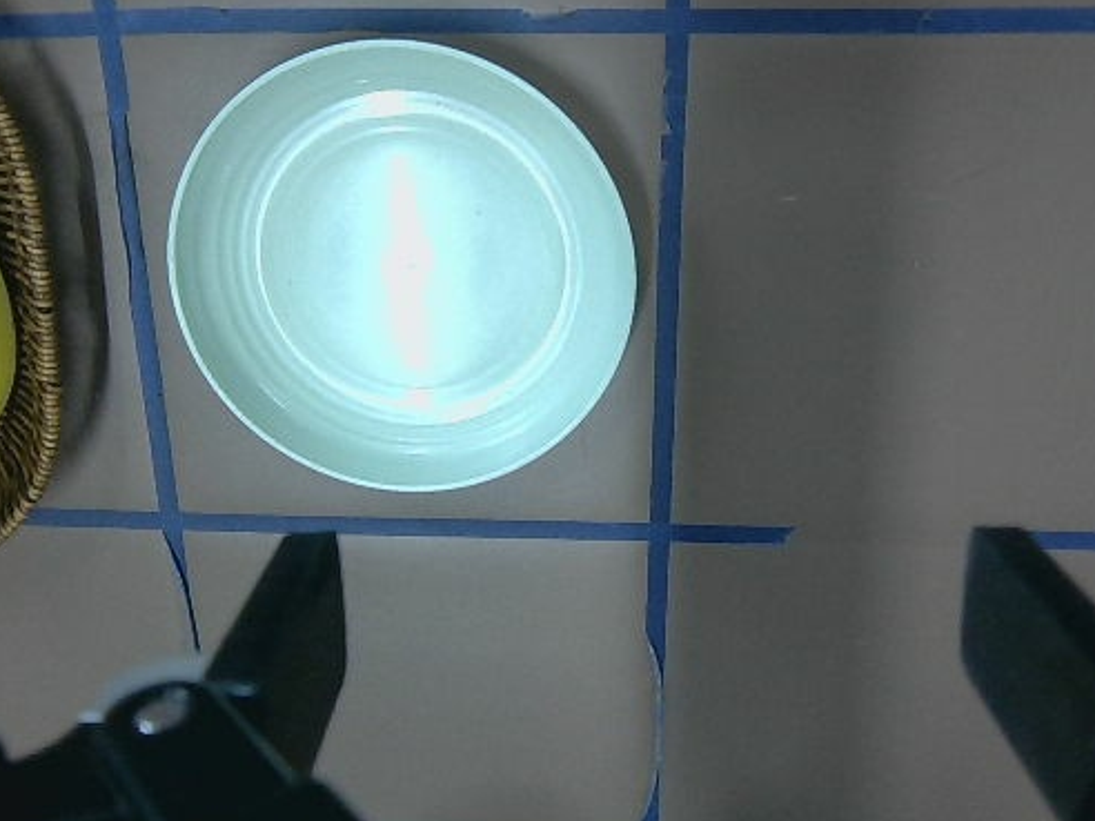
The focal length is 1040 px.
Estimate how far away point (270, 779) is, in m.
0.08
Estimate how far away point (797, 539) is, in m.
0.49
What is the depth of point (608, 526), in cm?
49.6
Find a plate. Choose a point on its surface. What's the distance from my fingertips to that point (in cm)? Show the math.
Where the fingertips would meet: at (650, 557), depth ≈ 15.9 cm
Plate: at (403, 272), depth ≈ 45.4 cm
Forward = object depth − fingertip depth = 45.4 − 15.9 = 29.5 cm
Right of the fingertips ≈ -8.6 cm
Down from the fingertips ≈ -5.3 cm
Total distance = √(forward² + right² + down²) = √(29.5² + (-8.6)² + (-5.3)²) = 31.2 cm
